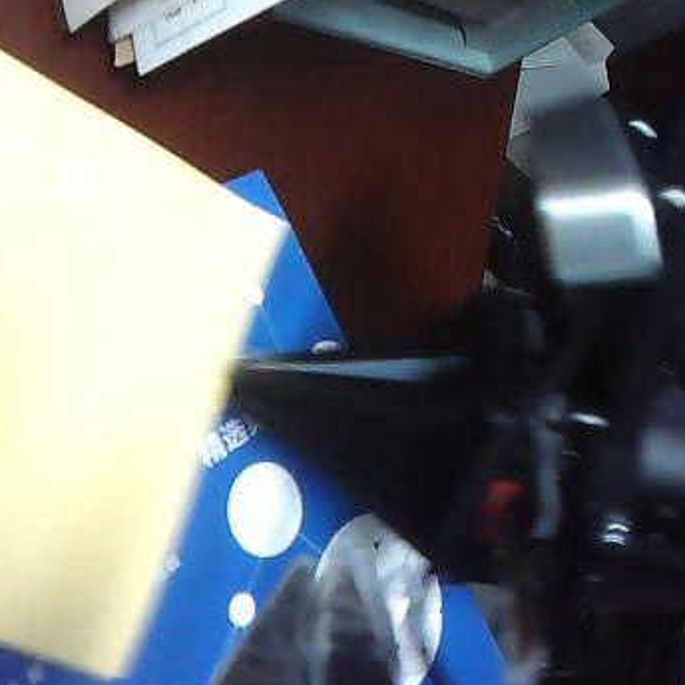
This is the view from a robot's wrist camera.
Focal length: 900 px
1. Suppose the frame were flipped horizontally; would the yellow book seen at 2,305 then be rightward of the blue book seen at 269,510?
Yes
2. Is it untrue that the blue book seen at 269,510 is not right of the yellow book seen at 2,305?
Yes
